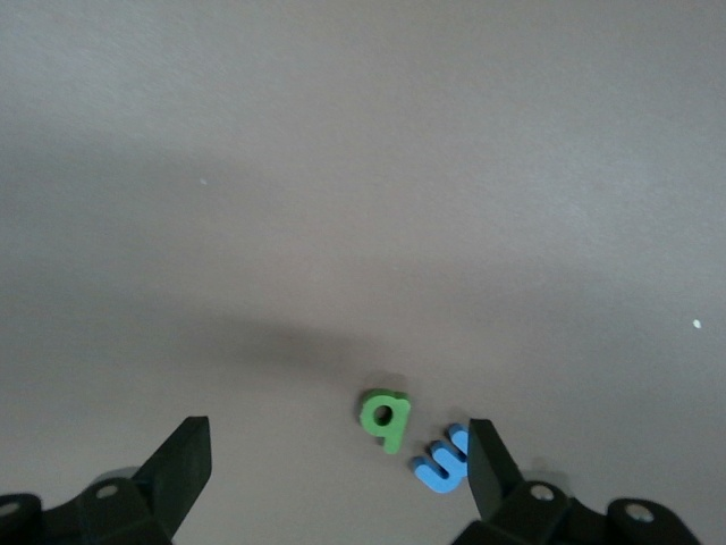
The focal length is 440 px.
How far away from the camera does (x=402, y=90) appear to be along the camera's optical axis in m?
0.20

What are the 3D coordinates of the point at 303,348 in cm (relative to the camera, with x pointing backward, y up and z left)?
(-22.4, -3.6, 3.2)

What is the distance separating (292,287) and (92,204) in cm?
10.1

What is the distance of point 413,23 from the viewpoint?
7.65 inches

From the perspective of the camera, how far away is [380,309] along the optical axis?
0.22 m

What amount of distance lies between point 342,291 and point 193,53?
127mm

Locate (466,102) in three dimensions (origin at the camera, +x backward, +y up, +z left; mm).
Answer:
(-202, 81, -46)

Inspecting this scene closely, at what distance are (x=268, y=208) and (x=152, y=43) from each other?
0.09 meters

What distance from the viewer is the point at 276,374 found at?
226 mm

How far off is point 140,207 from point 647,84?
9.61 inches

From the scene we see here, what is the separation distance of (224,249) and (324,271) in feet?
0.16

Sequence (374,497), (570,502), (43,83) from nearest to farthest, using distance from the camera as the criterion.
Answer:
(570,502), (43,83), (374,497)

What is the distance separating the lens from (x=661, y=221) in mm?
218

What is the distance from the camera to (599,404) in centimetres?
23.8

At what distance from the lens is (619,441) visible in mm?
243

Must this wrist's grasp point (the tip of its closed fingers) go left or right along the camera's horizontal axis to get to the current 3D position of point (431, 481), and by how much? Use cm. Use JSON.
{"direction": "right", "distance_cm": 4.5}

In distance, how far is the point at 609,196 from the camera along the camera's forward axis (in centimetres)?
21.4

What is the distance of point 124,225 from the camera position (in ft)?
0.68

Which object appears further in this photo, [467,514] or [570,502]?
[467,514]

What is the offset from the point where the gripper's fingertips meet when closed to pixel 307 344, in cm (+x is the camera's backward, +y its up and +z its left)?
(-5.9, 2.8, 1.9)

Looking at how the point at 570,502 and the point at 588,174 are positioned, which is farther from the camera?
the point at 588,174

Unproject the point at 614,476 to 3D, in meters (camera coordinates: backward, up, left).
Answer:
(-0.247, -0.113, -0.140)

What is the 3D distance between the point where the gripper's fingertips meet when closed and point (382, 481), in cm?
9.5

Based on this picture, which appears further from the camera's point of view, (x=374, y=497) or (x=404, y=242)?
(x=374, y=497)

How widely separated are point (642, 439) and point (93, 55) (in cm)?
33.7

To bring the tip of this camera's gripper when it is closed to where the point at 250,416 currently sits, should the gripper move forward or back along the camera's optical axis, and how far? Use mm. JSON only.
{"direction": "forward", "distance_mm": 66}

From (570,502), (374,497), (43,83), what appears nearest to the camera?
(570,502)
